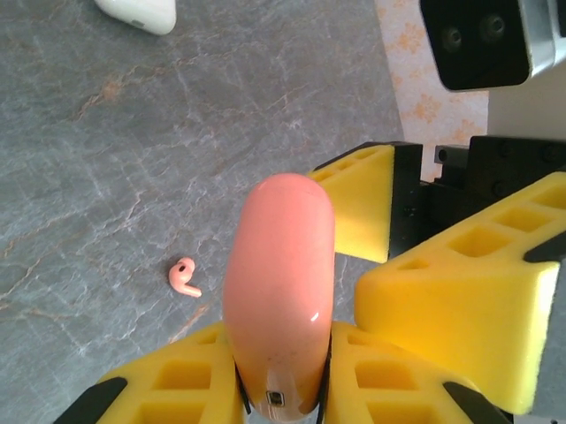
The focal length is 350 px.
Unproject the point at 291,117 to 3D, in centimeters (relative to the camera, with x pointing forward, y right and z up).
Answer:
(38.7, 1.4, 10.6)

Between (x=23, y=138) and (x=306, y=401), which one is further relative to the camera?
(x=23, y=138)

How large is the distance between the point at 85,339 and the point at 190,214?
0.355ft

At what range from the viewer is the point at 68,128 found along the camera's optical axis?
20.8cm

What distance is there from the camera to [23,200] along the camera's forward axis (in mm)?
185

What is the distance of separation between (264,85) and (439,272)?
12.70 inches

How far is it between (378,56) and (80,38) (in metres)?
0.53

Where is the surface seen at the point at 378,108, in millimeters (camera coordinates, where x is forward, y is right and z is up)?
(583, 167, 176)

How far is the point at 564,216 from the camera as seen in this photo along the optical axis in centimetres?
7.6

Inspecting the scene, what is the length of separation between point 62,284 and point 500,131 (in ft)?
0.76

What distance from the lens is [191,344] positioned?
2.91 inches

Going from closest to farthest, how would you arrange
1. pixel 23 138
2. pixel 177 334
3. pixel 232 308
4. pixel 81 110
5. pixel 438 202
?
pixel 232 308, pixel 438 202, pixel 23 138, pixel 81 110, pixel 177 334

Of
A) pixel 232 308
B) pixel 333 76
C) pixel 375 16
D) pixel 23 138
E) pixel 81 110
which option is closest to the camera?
pixel 232 308

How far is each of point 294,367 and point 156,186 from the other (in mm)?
213

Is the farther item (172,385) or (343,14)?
(343,14)

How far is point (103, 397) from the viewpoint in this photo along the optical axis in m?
0.06

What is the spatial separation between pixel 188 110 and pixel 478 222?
243 mm

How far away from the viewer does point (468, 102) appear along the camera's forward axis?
642 millimetres

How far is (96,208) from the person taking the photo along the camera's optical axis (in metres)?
0.21

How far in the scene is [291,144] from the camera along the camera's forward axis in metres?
0.38

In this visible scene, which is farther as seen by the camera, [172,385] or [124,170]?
[124,170]

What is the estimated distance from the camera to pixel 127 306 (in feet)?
0.72

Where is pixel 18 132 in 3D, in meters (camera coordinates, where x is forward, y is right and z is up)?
(0.188, -0.142, 0.044)
